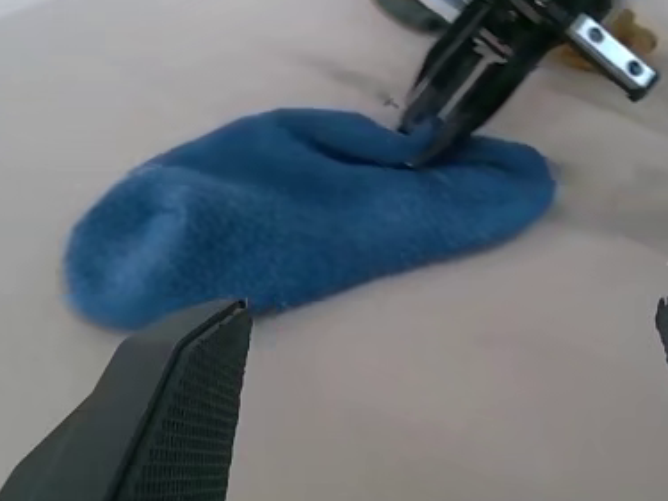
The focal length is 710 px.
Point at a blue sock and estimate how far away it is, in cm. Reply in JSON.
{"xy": [289, 207], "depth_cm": 23.0}
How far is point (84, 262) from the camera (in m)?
0.211
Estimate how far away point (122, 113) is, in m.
0.284
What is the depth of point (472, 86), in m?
0.265
